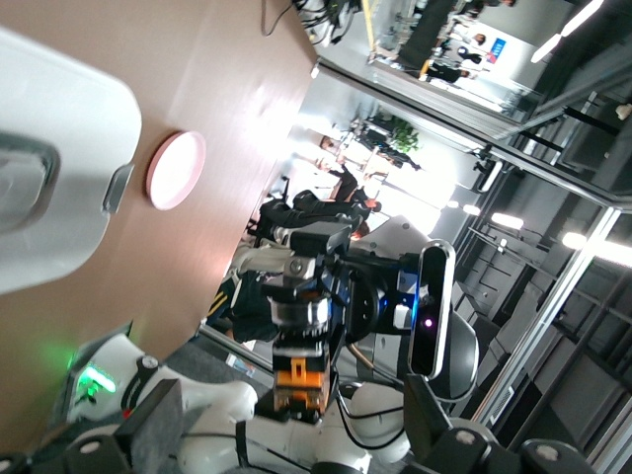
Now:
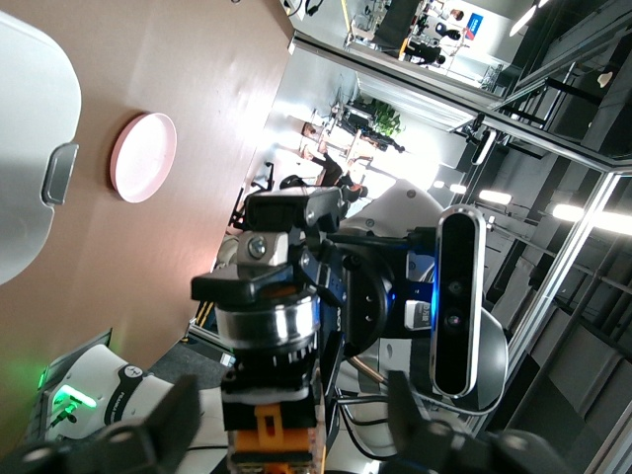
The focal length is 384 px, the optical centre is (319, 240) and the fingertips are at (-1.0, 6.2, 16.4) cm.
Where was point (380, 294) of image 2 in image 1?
[374, 300]
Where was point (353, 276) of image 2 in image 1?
[356, 286]
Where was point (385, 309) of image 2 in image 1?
[377, 311]
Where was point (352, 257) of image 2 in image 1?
[356, 272]
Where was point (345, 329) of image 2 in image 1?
[347, 322]
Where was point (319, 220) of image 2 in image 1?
[335, 249]
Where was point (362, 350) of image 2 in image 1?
[359, 339]
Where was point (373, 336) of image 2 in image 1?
[367, 330]
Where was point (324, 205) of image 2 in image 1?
[339, 239]
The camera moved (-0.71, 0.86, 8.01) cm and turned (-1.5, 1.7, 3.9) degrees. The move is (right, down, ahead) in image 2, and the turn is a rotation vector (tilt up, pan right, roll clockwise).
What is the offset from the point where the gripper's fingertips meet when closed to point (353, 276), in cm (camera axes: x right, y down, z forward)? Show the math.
In image 1: (356, 286)
Lens distortion: small
With the camera's turn undone = (356, 286) rotated by (1.5, -1.7, -3.9) degrees = (347, 274)
Shift in x = 347 - 353 = -6 px, too small to triangulate
Depth by eye ~ 24.0 cm
Right of the camera = (x - centre x) * depth / focal length = (353 - 319) * 24.0 / 384 = 2.1 cm
Down from the camera = (y - centre y) * depth / focal length = (276 - 240) * 24.0 / 384 = 2.2 cm
Offset = (right, down, depth) - fingertips = (2.1, 2.2, 24.0) - (-1.0, 6.2, 16.4) = (3.1, -4.0, 7.6) cm
Is that point where the fingertips would close? no
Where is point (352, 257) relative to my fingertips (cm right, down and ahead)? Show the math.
In image 1: (356, 272)
Lens distortion: small
With the camera's turn undone = (356, 272) rotated by (1.5, -1.7, -3.9) degrees = (346, 260)
Shift in x = 346 - 352 = -6 px, too small to triangulate
Depth by eye ~ 23.9 cm
Right of the camera = (x - centre x) * depth / focal length = (352 - 319) * 23.9 / 384 = 2.1 cm
Down from the camera = (y - centre y) * depth / focal length = (257 - 240) * 23.9 / 384 = 1.1 cm
Offset = (right, down, depth) - fingertips = (2.1, 1.1, 23.9) - (-1.0, 6.2, 16.4) = (3.1, -5.1, 7.5) cm
Is that point where the fingertips would close? no
